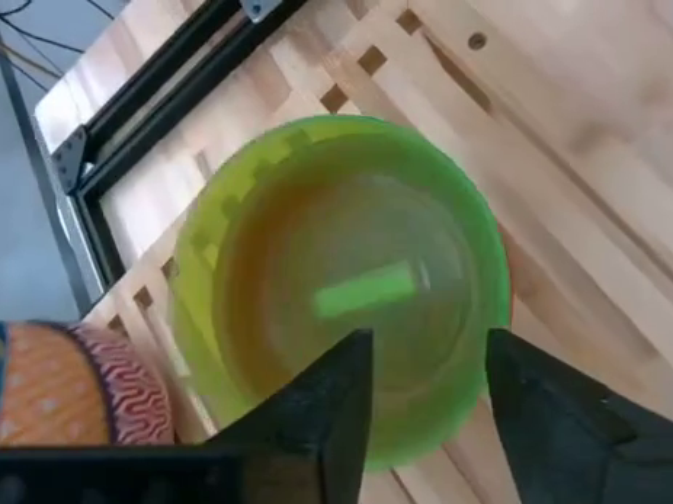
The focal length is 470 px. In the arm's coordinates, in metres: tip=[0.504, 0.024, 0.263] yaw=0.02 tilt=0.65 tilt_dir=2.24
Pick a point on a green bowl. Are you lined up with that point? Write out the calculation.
Green bowl: pixel (340, 241)
Going straight down, the gripper lands at: (468, 346)
Error right in the image ≈ -0.040 m
Error up in the image ≈ 0.034 m
Image right, in the arm's axes = (cos(yaw), sin(yaw)) = (cos(0.02), sin(0.02)) = (1.000, 0.020)
Image up, in the arm's axes = (-sin(yaw), cos(yaw)) = (-0.020, 1.000)
Move = error right × image right + error up × image up = -0.040 × (1.000, 0.020) + 0.034 × (-0.020, 1.000) = (-0.041, 0.033) m
New position = tip + move = (0.504, 0.024) + (-0.041, 0.033) = (0.463, 0.057) m
Distance to move = √((-0.041)² + 0.033²) = 0.053 m
Lined up (within 0.02 m)? 0.053 ≥ 0.02, so no
